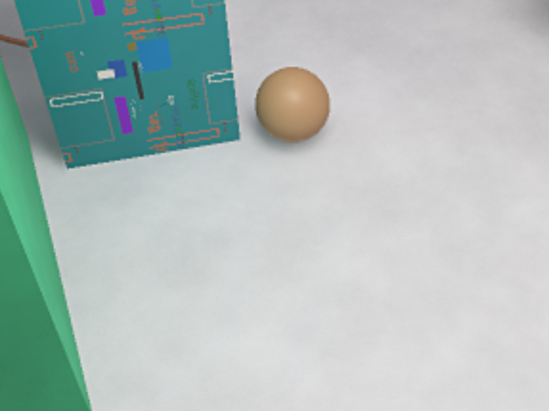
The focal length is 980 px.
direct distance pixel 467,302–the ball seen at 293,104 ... 0.145 m.
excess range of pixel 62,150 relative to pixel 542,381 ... 0.094 m.
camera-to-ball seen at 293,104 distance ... 0.543 m.
